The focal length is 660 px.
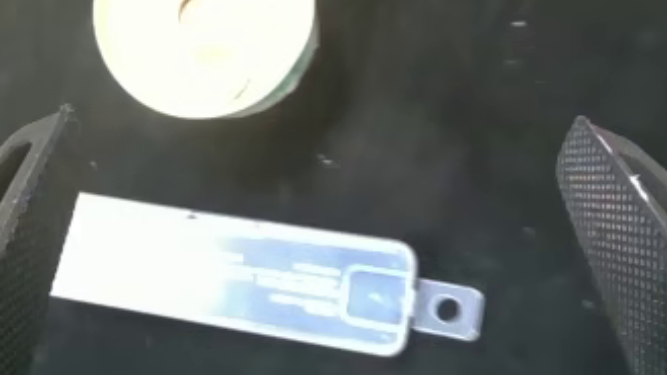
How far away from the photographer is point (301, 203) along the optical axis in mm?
221

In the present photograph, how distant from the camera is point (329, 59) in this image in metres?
0.219

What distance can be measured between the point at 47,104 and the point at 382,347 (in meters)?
0.143

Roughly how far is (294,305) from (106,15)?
106 millimetres

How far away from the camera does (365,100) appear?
0.218m

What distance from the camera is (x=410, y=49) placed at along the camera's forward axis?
0.217 metres

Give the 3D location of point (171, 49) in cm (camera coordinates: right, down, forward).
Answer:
(-4.8, -4.0, 18.9)

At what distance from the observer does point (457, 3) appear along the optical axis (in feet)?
0.706

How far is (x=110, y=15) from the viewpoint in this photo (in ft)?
0.617

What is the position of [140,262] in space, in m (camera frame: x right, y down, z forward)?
(-0.064, 0.025, 0.215)

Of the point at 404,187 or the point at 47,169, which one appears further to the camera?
the point at 404,187

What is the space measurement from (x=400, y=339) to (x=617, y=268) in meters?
0.108

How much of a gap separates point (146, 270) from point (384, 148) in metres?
0.088

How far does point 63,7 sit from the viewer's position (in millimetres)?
226

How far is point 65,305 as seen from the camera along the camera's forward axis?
229 mm

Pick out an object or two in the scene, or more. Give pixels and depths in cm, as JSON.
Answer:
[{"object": "plastic case", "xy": [234, 270], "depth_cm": 21.1}, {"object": "tin can", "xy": [205, 5], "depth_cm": 18.9}]

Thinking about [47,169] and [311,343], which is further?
[311,343]
